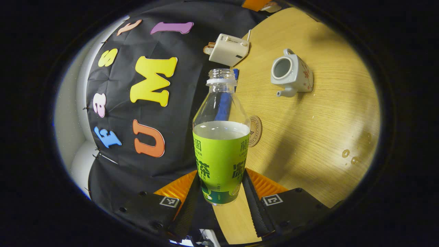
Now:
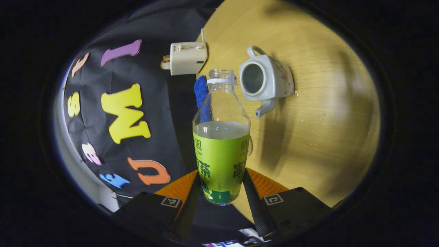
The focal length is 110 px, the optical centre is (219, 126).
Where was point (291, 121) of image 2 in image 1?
[303, 115]
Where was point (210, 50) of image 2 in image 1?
[251, 49]
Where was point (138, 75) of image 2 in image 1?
[179, 51]
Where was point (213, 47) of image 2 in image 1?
[254, 47]
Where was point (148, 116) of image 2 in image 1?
[173, 87]
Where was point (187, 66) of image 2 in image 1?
[226, 57]
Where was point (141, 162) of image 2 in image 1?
[144, 128]
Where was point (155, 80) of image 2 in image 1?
[193, 60]
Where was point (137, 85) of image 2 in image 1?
[175, 58]
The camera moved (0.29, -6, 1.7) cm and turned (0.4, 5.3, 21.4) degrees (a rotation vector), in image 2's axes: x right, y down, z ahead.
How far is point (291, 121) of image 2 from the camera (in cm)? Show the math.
Match in image 1: (303, 115)
Lens distortion: too large to triangulate
Depth by eye ≈ 14.1 cm
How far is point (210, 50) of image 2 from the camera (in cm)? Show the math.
Match in image 1: (251, 49)
Lens distortion: too large to triangulate
Depth by eye ≈ 32.9 cm
